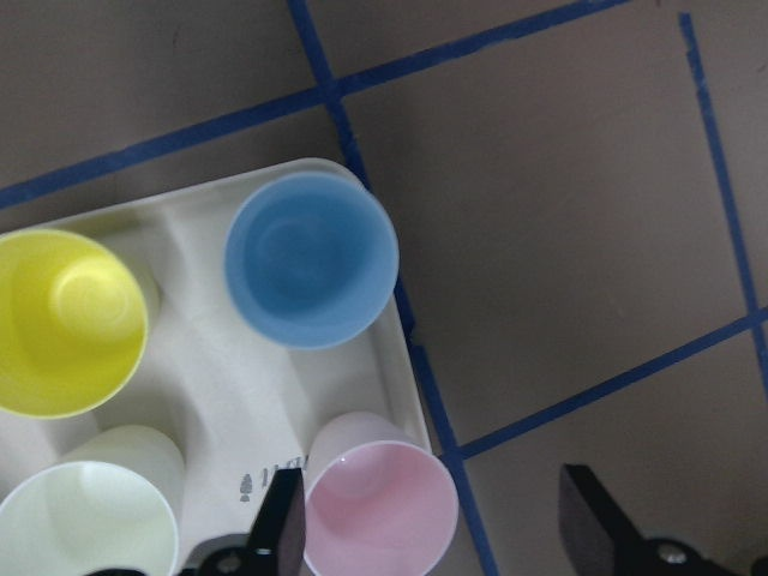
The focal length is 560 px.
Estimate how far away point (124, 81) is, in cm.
29.9
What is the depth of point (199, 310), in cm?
31.5
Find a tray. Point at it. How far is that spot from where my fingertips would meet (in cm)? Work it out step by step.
Where the fingertips would meet: pixel (430, 489), depth ~ 16.0 cm
Tray: pixel (244, 402), depth ~ 32.6 cm
Ahead = object depth - fingertip depth = 32.6 - 16.0 = 16.6 cm
Right of the fingertips ~ -9.6 cm
Down from the fingertips ~ 0.8 cm
Straight-line distance = sqrt(ahead**2 + right**2 + down**2) = sqrt(16.6**2 + (-9.6)**2 + 0.8**2) = 19.2 cm
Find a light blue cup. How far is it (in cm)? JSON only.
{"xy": [310, 258], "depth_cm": 32.4}
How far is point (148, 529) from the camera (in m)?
0.292
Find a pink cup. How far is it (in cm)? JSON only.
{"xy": [382, 503], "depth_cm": 33.7}
